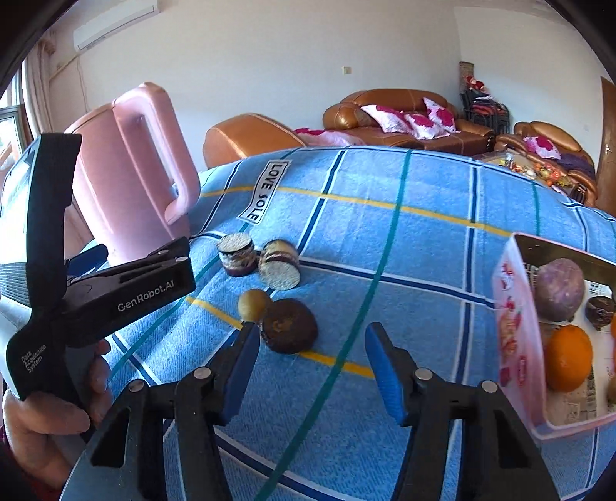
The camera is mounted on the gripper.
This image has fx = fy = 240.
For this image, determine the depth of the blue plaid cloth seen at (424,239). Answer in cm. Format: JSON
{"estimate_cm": 19.9}
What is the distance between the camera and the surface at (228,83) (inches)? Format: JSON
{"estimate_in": 59.8}
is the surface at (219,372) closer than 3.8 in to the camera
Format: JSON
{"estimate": true}
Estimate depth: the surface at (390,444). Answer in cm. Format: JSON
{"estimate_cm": 9.4}
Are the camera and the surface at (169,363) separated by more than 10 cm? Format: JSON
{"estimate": true}
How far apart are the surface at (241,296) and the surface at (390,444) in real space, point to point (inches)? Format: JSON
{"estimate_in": 5.4}
